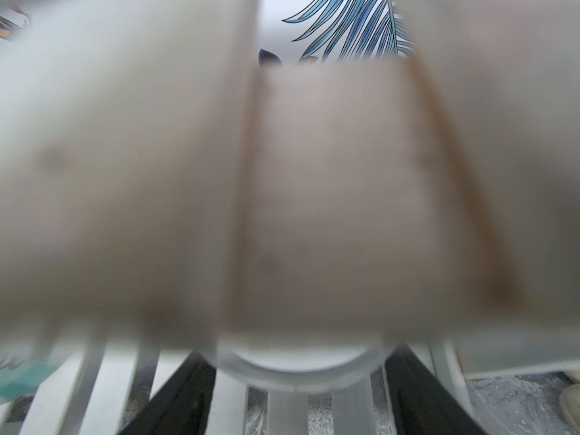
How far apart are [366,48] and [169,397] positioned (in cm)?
42.7

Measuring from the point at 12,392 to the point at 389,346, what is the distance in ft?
0.598

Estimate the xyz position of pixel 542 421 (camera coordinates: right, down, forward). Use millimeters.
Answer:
(213, 159, 219)

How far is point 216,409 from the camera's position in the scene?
5.29 inches

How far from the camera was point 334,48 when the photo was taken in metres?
0.371

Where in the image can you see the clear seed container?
(297, 374)

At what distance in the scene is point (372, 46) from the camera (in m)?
0.369

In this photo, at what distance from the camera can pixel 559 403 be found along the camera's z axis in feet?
0.733

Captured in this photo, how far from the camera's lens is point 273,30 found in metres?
0.355

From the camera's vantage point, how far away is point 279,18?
0.343 meters

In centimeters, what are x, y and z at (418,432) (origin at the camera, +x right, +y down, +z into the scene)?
(3.6, 5.6, 7.6)

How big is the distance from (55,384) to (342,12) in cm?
42.9

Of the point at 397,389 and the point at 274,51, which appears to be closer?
the point at 397,389

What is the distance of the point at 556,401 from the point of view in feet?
0.736

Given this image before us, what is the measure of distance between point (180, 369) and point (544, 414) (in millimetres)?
307

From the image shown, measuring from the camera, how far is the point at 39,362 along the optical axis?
0.143 m
